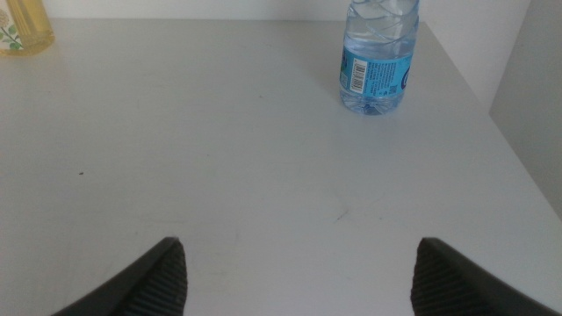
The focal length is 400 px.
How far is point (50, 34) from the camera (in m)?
0.51
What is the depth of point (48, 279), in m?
0.25
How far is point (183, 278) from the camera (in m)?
0.11
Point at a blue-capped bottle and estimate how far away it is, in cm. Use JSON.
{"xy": [383, 20], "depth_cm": 33.9}
